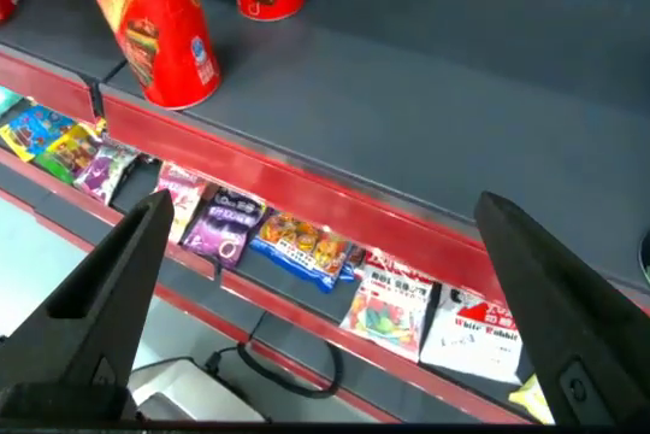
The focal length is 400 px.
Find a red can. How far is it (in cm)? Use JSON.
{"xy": [158, 28], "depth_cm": 25.1}
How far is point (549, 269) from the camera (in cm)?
9.0
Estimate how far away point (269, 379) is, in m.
1.060
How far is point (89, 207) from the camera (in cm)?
85.5
